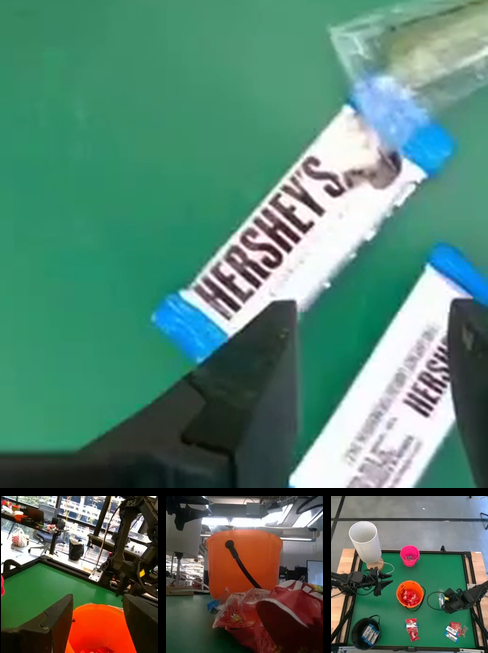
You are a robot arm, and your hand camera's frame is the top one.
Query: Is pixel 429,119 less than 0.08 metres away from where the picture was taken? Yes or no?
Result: No.
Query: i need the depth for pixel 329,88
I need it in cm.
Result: Pixel 329,88 sits 17.8 centimetres from the camera.
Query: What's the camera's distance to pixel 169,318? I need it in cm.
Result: Pixel 169,318 lies at roughly 17.7 centimetres from the camera.
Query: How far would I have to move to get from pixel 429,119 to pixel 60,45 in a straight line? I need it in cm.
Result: In the real scene, pixel 429,119 and pixel 60,45 are separated by 11.2 centimetres, point to point.
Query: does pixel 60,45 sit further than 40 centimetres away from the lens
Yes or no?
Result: No.
